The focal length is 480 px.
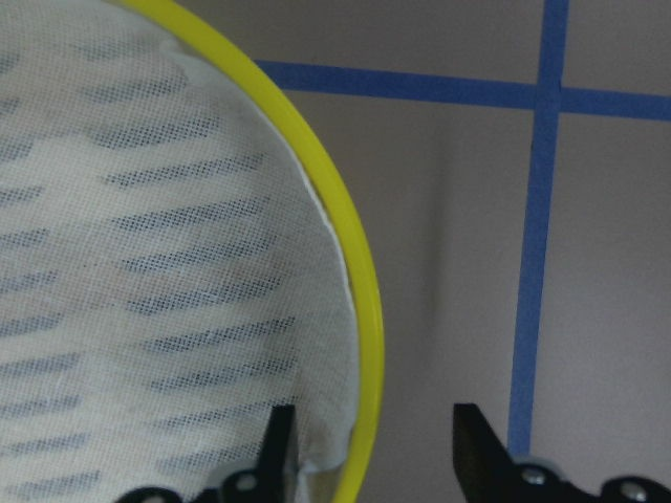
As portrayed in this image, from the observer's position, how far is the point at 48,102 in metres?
0.15

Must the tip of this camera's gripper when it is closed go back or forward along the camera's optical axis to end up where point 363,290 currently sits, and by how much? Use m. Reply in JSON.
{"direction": "back", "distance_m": 0.033}

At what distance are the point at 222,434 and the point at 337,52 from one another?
0.469 feet

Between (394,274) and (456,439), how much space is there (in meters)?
0.07

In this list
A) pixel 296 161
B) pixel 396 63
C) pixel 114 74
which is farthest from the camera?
pixel 396 63

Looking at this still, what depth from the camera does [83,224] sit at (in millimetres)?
159

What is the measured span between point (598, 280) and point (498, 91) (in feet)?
0.28

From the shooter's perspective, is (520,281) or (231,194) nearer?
(231,194)

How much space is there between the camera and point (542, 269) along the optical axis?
0.635 ft

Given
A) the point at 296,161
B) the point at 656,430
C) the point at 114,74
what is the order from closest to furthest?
the point at 296,161 < the point at 114,74 < the point at 656,430

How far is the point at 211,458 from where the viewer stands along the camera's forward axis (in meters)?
0.17

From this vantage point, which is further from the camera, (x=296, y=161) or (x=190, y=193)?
(x=190, y=193)

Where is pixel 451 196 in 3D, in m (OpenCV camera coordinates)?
(0.042, -0.020, 0.188)

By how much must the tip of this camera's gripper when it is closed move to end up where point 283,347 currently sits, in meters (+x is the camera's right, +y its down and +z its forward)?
(-0.031, -0.026, 0.005)

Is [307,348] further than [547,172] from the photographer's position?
No

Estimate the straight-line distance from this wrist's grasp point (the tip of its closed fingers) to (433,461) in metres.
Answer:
0.05

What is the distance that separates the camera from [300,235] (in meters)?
0.15

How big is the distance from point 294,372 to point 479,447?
65mm

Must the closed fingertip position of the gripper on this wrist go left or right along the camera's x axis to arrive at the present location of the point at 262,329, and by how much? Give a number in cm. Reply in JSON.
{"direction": "left", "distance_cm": 3.8}

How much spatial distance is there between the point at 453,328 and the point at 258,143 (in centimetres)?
10.4

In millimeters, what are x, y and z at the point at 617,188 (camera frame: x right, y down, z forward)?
(110, -24, 193)

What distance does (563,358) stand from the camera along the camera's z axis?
0.20 metres

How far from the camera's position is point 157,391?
6.50 inches

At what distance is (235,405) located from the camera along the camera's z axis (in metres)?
0.17

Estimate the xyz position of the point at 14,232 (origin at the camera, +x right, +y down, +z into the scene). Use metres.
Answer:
(-0.107, -0.005, 0.157)

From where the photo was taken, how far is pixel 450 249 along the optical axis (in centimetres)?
19.0

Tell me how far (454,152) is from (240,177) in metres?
0.08
